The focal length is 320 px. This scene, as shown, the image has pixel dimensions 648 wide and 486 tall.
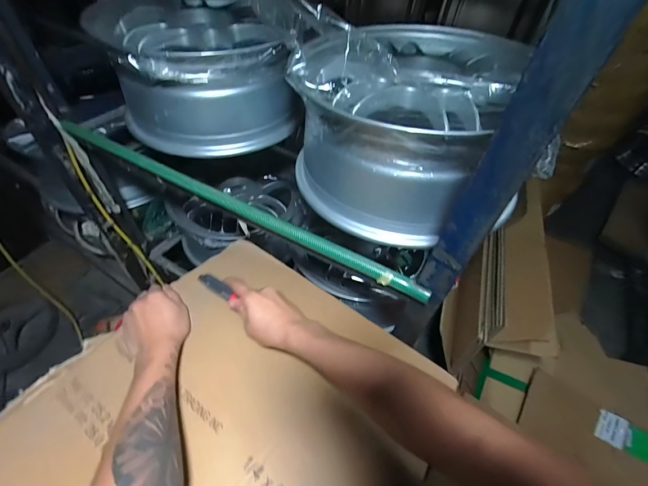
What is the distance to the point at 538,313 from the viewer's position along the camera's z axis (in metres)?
1.407

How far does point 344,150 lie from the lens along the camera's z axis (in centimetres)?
49.3

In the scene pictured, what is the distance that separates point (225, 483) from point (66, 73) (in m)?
1.853

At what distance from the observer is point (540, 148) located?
0.283 m

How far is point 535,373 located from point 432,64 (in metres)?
1.509

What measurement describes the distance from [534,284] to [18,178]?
2819 mm

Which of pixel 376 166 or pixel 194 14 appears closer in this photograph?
pixel 376 166

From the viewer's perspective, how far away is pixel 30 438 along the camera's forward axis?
16.20 inches

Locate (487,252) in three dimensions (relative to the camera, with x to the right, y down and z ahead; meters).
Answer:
(0.562, 0.032, 1.090)

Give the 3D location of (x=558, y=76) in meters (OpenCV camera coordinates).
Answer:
(0.179, -0.127, 0.242)

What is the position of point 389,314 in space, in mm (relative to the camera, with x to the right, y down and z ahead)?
(173, 189, 836)

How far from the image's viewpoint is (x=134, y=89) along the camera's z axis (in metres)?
0.692

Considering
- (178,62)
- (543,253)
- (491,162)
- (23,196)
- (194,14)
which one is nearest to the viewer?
(491,162)

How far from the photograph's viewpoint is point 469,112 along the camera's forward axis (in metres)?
0.458

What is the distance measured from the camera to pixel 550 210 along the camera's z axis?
231.6 centimetres

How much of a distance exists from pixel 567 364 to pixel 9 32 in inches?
84.72

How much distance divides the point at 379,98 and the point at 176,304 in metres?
0.454

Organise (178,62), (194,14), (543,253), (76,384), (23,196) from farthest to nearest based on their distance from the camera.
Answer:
1. (23,196)
2. (543,253)
3. (194,14)
4. (178,62)
5. (76,384)

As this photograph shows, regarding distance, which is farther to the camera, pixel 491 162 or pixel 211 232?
pixel 211 232

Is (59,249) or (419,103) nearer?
(419,103)

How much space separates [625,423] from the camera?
4.299 feet

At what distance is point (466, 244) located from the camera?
0.389 m
